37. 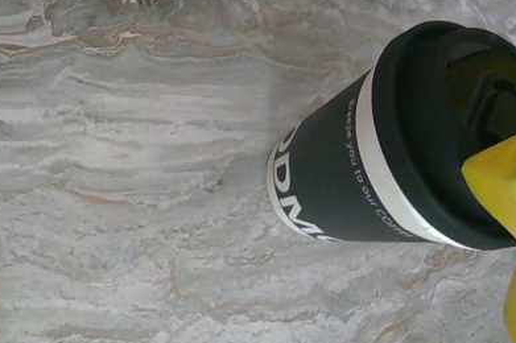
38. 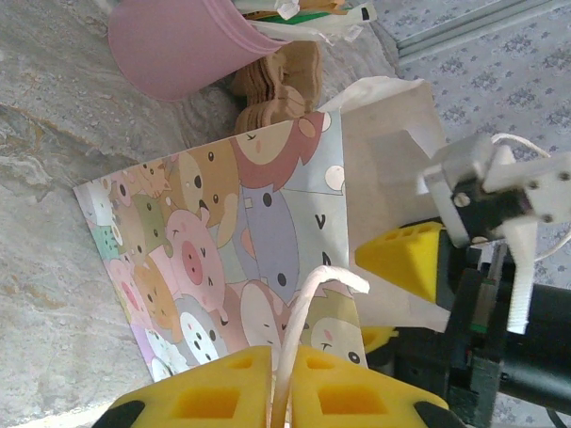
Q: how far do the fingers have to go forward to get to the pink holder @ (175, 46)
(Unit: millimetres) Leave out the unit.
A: 272
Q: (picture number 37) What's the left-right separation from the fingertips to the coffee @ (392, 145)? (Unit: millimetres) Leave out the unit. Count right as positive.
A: +49
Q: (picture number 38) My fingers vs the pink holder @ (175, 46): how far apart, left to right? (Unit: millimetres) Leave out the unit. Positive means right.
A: -87
